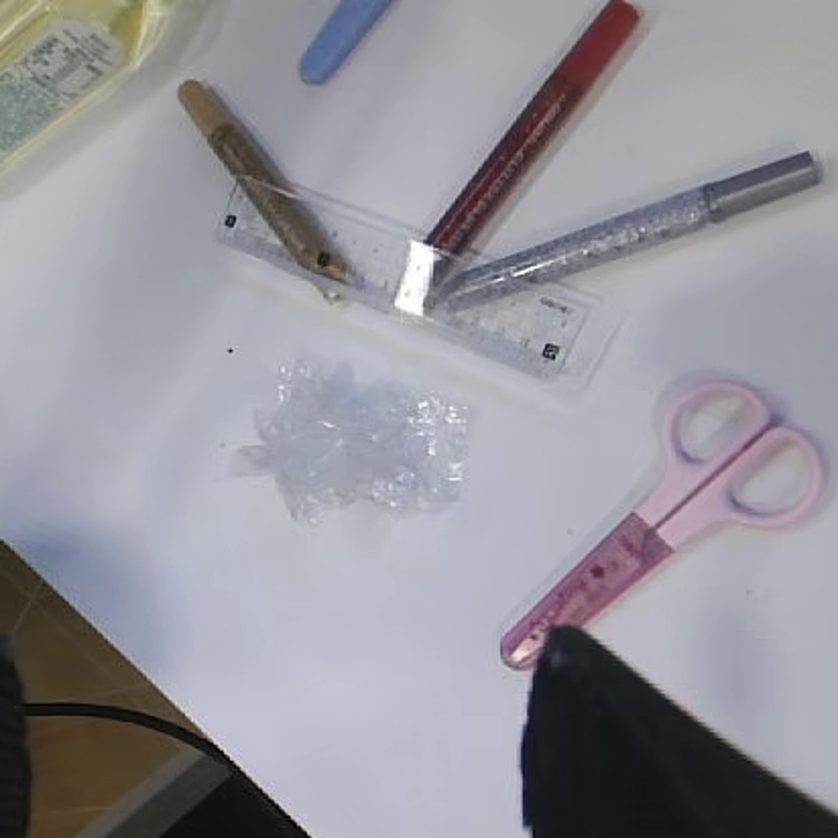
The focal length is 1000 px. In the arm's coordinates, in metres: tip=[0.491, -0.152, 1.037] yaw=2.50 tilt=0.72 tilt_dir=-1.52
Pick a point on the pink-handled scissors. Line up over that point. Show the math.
Pink-handled scissors: at (692, 499)
Spot straight below the gripper: (612, 590)
Offset right in the image ≈ 0.026 m
Offset up in the image ≈ 0.031 m
Image right, in the arm's axes = (cos(yaw), sin(yaw)) = (cos(2.50), sin(2.50)) = (-0.801, 0.598)
Image up, in the arm's axes = (-sin(yaw), cos(yaw)) = (-0.598, -0.801)
Move = offset right × image right + offset up × image up = 0.026 × (-0.801, 0.598) + 0.031 × (-0.598, -0.801) = (-0.039, -0.009) m
Goal = tip + move = (0.491, -0.152) + (-0.039, -0.009) = (0.452, -0.161) m
Length of the move = √((-0.039)² + (-0.009)²) = 0.040 m
Lined up already (within 0.02 m)? 0.040 ≥ 0.02, so no
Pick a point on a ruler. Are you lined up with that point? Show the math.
Ruler: at (548, 334)
Spot straight below the gripper: (612, 590)
Offset right in the image ≈ -0.018 m
Offset up in the image ≈ 0.089 m
Image right, in the arm's axes = (cos(yaw), sin(yaw)) = (cos(2.50), sin(2.50)) = (-0.801, 0.598)
Image up, in the arm's axes = (-sin(yaw), cos(yaw)) = (-0.598, -0.801)
Move = offset right × image right + offset up × image up = -0.018 × (-0.801, 0.598) + 0.089 × (-0.598, -0.801) = (-0.039, -0.082) m
Goal = tip + move = (0.491, -0.152) + (-0.039, -0.082) = (0.452, -0.234) m
Length of the move = √((-0.039)² + (-0.082)²) = 0.091 m
Lined up (within 0.02 m)? 0.091 ≥ 0.02, so no
